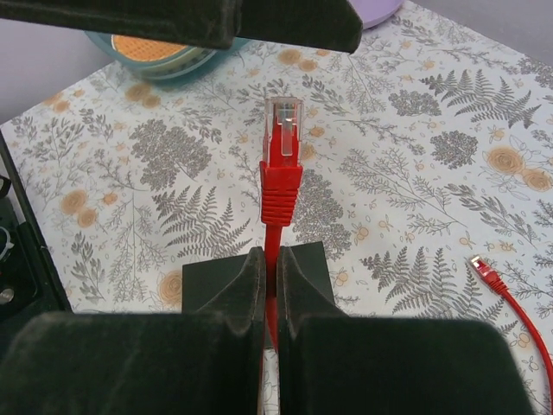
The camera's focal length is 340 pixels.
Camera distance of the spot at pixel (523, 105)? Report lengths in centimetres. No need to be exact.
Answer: around 45 cm
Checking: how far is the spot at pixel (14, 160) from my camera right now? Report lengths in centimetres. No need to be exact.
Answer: around 54 cm
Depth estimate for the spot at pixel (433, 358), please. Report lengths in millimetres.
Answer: around 32 mm
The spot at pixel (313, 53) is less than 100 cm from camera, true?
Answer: yes
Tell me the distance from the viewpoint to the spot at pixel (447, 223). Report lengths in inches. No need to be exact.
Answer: around 15 in
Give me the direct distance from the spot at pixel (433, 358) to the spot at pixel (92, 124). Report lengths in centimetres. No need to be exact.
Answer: around 63 cm
